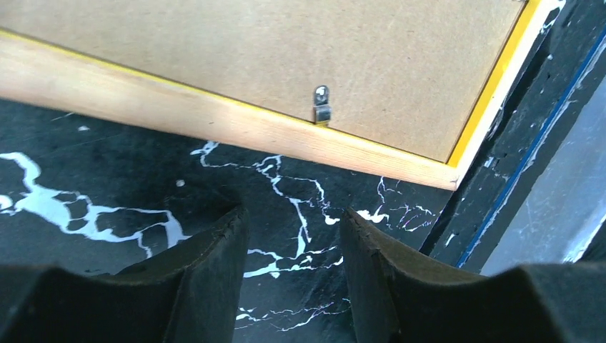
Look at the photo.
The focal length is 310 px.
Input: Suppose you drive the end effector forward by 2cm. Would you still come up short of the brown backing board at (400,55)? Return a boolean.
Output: true
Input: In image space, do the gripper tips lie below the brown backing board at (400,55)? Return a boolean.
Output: true
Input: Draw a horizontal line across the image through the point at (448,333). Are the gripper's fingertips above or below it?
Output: above
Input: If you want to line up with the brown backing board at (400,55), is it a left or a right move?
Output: right
